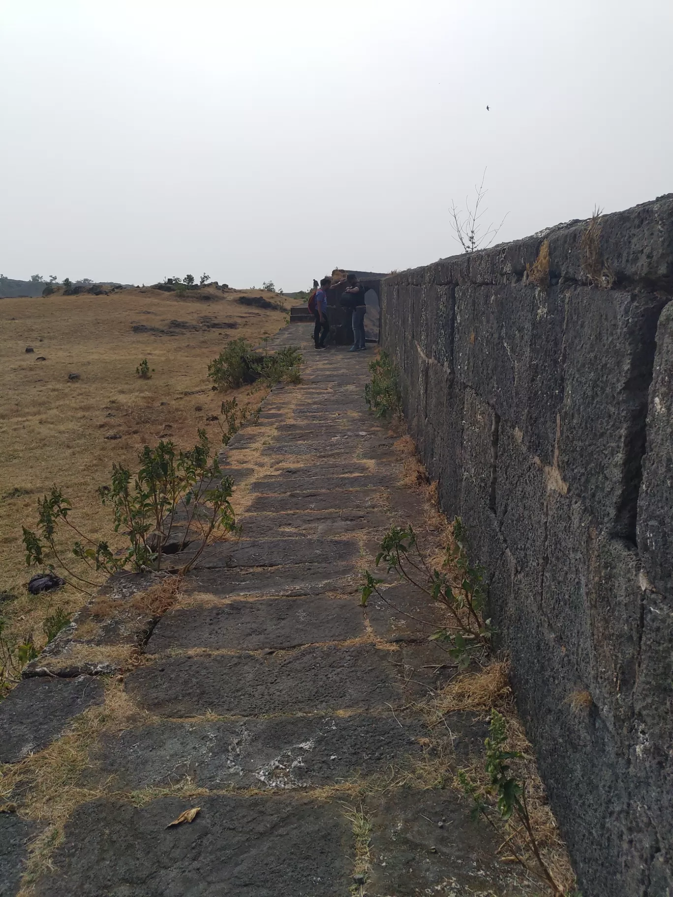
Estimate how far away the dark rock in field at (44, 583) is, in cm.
392.4
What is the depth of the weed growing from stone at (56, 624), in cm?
299.4
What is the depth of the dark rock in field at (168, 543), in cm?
329.9
